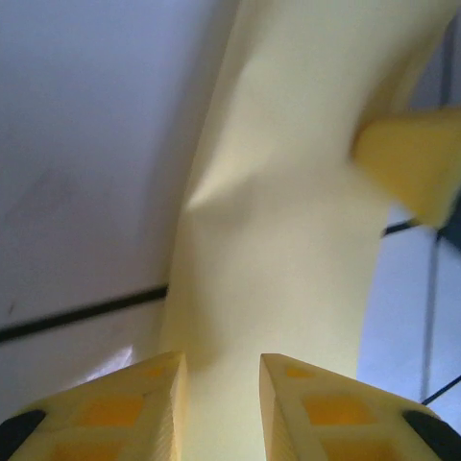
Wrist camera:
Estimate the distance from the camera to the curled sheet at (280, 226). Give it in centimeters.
About 12 centimeters.
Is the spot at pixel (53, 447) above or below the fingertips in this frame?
Below.
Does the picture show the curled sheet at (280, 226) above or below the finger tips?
Above.
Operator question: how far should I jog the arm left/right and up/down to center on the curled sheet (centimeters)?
2 centimeters to the right, then 2 centimeters up.
